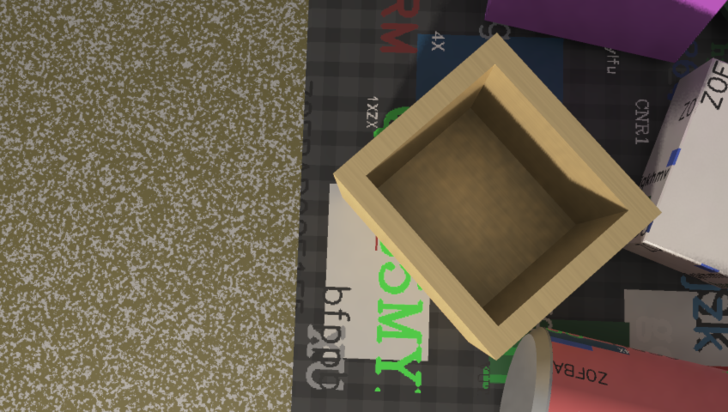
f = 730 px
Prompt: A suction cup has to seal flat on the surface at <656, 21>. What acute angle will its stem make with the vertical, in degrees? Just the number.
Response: 74

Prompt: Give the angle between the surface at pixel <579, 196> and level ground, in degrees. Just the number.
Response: 90

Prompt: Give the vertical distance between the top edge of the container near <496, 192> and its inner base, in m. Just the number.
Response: 0.07

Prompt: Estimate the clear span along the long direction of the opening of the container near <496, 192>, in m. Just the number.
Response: 0.07

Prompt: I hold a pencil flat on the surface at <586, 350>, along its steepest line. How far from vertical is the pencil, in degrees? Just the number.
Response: 31

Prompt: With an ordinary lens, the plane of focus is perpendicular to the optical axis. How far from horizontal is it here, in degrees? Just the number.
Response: 6

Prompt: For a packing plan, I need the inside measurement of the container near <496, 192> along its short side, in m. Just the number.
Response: 0.06

